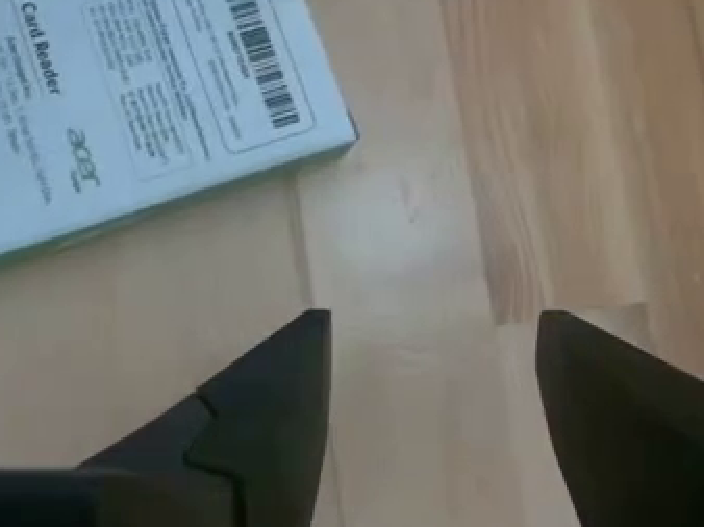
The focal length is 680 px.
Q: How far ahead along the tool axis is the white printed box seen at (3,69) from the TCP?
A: 0.04m
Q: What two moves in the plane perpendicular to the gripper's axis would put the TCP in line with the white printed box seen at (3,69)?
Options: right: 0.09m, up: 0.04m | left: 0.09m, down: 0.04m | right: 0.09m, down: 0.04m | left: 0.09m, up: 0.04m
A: left: 0.09m, up: 0.04m
